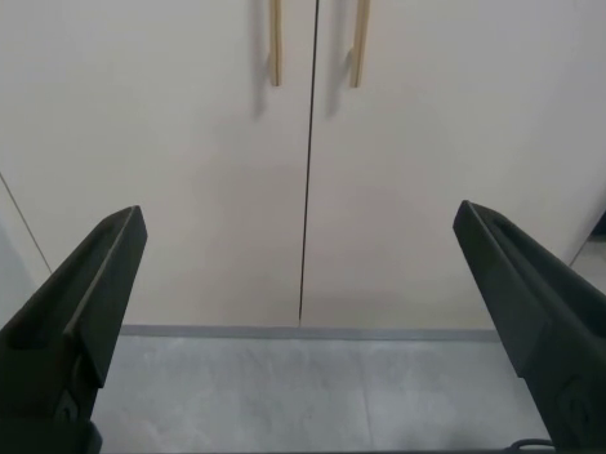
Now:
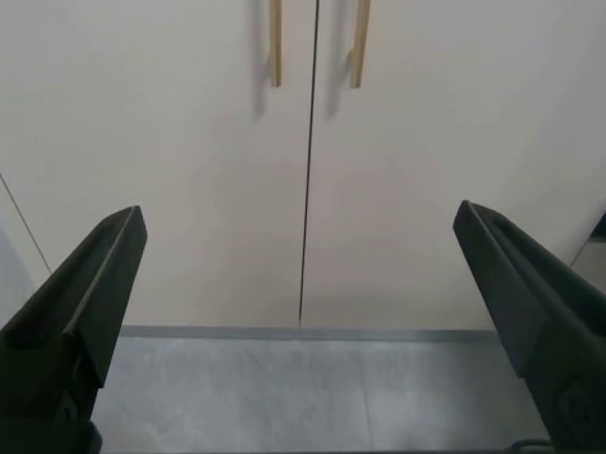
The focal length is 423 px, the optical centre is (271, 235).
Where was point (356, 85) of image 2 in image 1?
[355, 85]
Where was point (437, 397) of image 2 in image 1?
[437, 397]
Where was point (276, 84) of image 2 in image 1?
[276, 84]
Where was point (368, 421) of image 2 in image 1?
[367, 420]
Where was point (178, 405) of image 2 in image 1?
[178, 405]
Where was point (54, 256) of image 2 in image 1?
[55, 256]
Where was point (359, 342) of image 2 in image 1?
[359, 342]
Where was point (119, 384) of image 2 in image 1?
[119, 384]
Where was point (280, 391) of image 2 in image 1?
[280, 391]
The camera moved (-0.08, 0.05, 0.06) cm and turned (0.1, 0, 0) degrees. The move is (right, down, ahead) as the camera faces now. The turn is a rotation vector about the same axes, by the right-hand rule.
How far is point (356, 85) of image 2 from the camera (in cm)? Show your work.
Match in image 1: (355, 85)
Lens distortion: small
With the camera's turn undone = (355, 85) rotated by (-0.1, 0, 0) degrees = (355, 86)
Disparity in x = 355 - 356 = -1 px, too small to triangulate
Depth ≈ 41.5 cm
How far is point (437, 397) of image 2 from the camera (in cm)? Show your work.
Match in image 1: (437, 397)
Lens distortion: small
With the camera's turn undone = (437, 397) rotated by (-0.1, 0, 0) degrees = (437, 398)
Disparity in y = 398 - 397 = 1 px, too small to triangulate
Depth ≈ 74.8 cm
